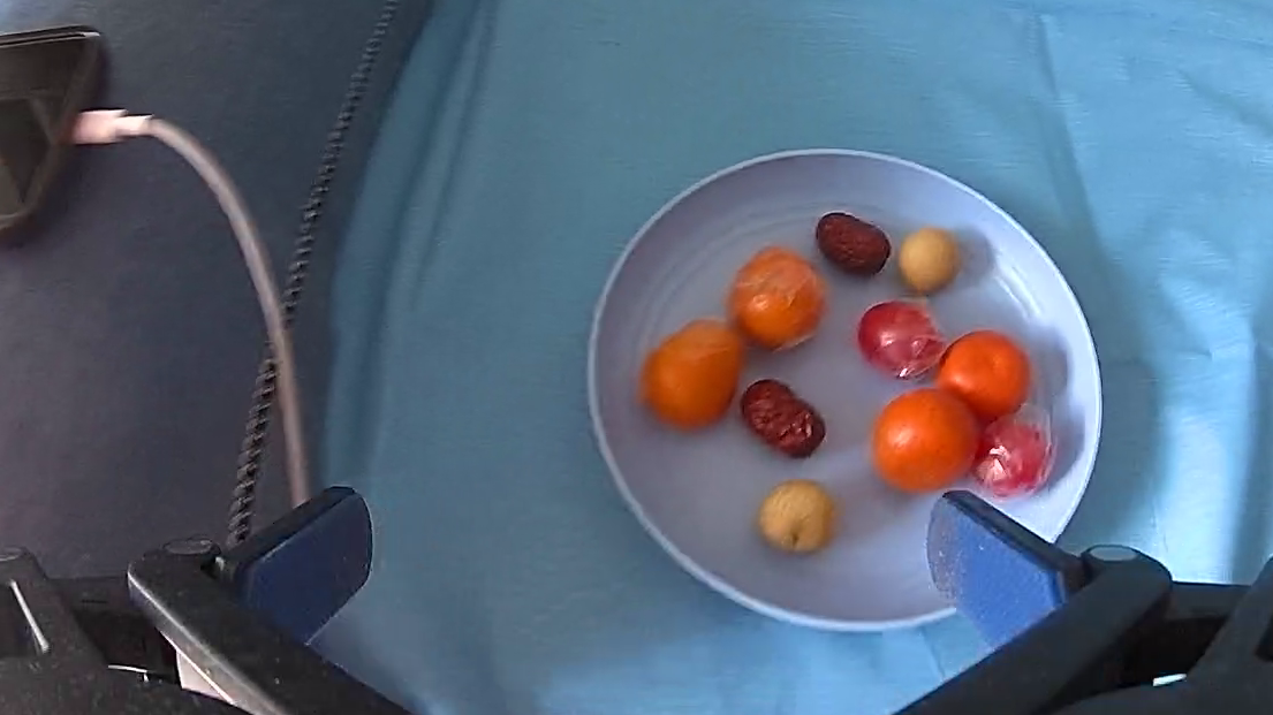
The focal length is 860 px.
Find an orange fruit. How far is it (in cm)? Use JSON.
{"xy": [925, 438], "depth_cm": 27.5}
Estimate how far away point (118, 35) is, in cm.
23.2
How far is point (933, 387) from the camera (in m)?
0.307
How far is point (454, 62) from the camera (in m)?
0.397
